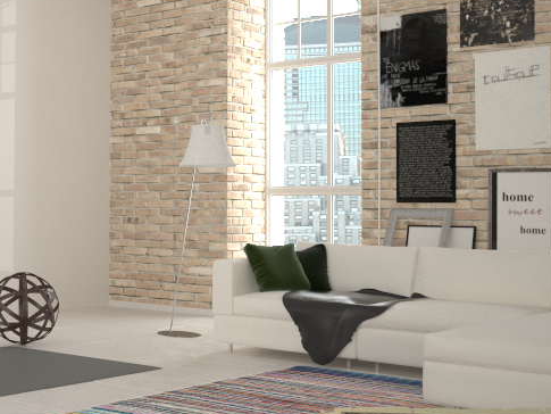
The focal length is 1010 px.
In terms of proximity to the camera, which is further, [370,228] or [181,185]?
[181,185]

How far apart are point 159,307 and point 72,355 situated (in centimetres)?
344

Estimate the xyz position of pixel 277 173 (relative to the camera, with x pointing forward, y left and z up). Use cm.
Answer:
(1049, -1, 34)

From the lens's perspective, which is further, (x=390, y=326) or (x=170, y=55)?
(x=170, y=55)

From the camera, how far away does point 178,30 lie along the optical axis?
10314 mm

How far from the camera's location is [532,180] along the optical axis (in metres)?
8.38

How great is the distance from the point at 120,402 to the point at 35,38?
552 cm

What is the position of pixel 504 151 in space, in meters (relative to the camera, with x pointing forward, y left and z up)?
(8.50, -1.76, 0.44)

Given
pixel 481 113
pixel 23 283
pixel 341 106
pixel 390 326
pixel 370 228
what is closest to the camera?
pixel 390 326

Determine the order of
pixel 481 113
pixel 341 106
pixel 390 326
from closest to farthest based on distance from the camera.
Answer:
1. pixel 390 326
2. pixel 481 113
3. pixel 341 106

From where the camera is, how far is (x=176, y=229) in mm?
10316

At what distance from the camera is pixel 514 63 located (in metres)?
8.43

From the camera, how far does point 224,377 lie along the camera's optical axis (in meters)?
6.36

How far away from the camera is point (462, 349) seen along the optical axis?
525 cm

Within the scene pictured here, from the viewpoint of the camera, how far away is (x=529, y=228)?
27.5ft

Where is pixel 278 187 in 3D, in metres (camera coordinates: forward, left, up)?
(10.46, -0.02, 0.20)

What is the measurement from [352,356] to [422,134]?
2666 millimetres

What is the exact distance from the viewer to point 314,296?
7.08 metres

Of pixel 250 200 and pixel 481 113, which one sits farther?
pixel 250 200

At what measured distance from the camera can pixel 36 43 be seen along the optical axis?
9918mm

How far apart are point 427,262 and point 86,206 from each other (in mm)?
4353

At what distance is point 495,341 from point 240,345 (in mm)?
2508

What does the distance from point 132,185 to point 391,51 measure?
3.17 metres
